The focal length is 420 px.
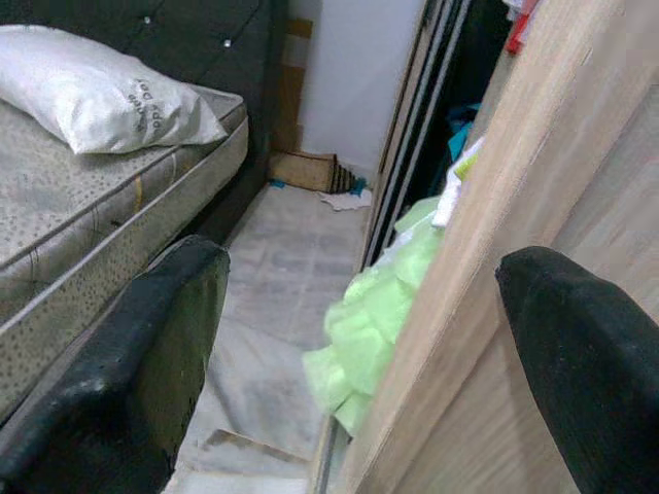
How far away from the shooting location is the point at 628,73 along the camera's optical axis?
81 millimetres

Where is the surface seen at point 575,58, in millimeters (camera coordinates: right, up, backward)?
(47, 35, -81)

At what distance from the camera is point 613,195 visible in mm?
95

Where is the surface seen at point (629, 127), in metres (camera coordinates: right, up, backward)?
(0.062, 0.023, -0.086)

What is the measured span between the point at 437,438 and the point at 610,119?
118mm

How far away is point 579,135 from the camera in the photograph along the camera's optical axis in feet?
0.287

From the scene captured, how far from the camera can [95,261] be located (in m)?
0.767

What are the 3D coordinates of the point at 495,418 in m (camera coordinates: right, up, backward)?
(0.055, -0.059, -0.139)

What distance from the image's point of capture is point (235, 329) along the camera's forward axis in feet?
3.638

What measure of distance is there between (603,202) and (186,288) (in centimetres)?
9.3

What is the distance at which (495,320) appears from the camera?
0.352 ft

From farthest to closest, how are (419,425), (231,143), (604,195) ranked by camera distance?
(231,143)
(419,425)
(604,195)

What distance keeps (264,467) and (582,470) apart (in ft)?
2.962

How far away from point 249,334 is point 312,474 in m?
0.395

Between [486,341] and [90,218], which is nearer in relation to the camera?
[486,341]

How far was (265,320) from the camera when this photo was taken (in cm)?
115.3

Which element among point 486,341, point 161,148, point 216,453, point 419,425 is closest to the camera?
point 486,341

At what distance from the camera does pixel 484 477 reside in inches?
6.35

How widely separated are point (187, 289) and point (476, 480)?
148 millimetres

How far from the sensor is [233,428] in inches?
35.41

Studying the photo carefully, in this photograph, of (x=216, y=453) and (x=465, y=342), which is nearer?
(x=465, y=342)

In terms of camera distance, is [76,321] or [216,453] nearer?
[76,321]

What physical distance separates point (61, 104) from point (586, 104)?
0.989 meters
